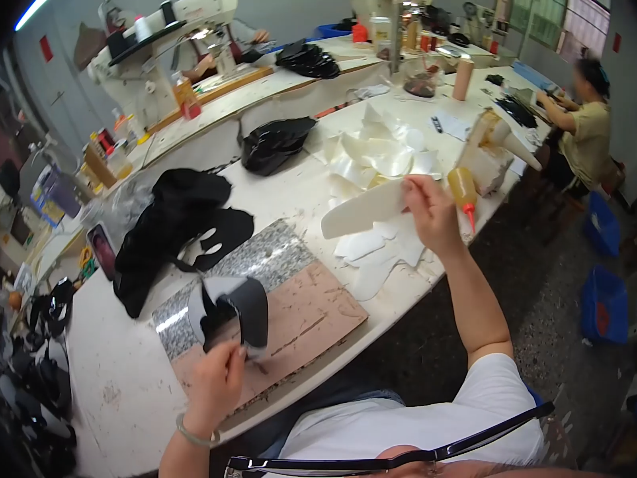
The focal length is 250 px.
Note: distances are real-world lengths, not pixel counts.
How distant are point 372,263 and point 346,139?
27.9 centimetres

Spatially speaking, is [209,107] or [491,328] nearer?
[491,328]

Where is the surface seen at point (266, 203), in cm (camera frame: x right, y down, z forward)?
(-12.7, -8.5, 58.8)

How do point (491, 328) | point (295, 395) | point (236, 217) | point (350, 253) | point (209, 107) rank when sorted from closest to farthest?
point (491, 328)
point (295, 395)
point (350, 253)
point (236, 217)
point (209, 107)

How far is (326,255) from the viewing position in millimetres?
506

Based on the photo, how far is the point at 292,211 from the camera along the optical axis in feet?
1.877

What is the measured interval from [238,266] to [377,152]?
1.341 ft

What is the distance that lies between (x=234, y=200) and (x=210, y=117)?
13.23 inches

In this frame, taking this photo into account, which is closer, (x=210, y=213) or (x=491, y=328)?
(x=491, y=328)

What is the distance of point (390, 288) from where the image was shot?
1.486ft

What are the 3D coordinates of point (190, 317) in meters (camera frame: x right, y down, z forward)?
(-0.262, 0.160, 0.435)

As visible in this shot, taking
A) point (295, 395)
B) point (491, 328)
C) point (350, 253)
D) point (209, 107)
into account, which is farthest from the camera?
point (209, 107)

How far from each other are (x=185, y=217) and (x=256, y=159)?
232 millimetres

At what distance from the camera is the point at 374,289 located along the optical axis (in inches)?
18.02

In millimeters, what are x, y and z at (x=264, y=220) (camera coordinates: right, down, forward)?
(-126, -44, 564)

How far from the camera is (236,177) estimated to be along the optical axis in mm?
636

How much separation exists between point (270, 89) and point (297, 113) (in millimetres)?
135

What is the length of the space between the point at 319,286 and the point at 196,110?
0.716 m

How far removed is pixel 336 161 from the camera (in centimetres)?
59.3

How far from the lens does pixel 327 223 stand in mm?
365

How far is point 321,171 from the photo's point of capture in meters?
0.627

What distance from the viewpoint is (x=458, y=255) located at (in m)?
0.287
